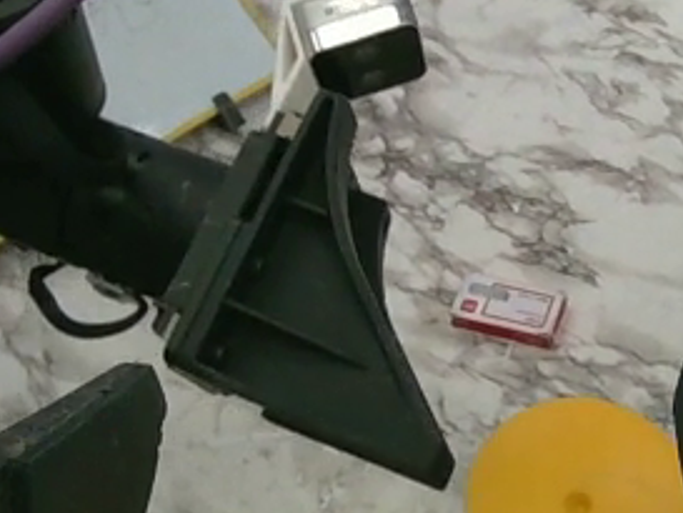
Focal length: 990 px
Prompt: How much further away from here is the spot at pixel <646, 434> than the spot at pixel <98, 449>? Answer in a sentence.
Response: The spot at pixel <646, 434> sits deeper in the scene than the spot at pixel <98, 449>, by 19.9 centimeters.

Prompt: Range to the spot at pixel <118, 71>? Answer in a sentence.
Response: The estimated depth of the spot at pixel <118, 71> from the camera is 79.4 centimeters.

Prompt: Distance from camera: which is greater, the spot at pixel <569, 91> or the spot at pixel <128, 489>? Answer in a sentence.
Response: Between the spot at pixel <128, 489> and the spot at pixel <569, 91>, the one that lies farther from the camera is the spot at pixel <569, 91>.

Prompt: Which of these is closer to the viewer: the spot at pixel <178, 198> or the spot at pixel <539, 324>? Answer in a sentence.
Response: Of the spot at pixel <178, 198> and the spot at pixel <539, 324>, the camera is closer to the spot at pixel <178, 198>.

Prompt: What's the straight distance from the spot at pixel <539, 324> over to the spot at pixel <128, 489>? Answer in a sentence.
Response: Taking depth into account, the spot at pixel <539, 324> and the spot at pixel <128, 489> are 51.5 centimeters apart.

